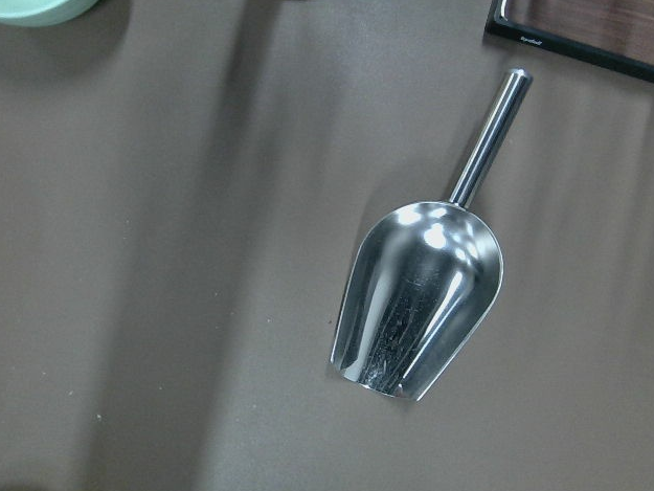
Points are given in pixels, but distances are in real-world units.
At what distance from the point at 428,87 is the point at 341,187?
0.10 metres

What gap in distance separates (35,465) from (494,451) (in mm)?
340

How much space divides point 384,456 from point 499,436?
8.8cm

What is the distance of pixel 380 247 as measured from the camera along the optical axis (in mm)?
329

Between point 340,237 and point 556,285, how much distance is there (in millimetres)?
167

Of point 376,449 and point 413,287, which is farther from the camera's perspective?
point 376,449

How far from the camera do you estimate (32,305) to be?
1.147ft

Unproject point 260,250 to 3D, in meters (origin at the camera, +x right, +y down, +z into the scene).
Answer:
(-0.049, 0.004, 0.356)

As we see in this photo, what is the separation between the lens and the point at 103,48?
350 mm

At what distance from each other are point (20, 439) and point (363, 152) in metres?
0.33

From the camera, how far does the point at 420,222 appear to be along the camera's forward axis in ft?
1.05

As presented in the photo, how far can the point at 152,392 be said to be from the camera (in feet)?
1.16

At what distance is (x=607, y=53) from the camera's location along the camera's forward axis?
35.3cm

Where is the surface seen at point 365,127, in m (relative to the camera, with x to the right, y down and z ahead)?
(0.029, -0.087, 0.358)

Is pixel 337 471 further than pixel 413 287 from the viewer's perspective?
Yes

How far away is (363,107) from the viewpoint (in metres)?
0.36

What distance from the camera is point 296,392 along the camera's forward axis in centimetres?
35.9

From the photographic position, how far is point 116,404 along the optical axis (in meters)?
0.35

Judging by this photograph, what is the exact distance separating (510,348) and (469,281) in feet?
0.25

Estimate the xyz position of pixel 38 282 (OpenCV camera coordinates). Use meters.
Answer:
(-0.209, 0.027, 0.350)
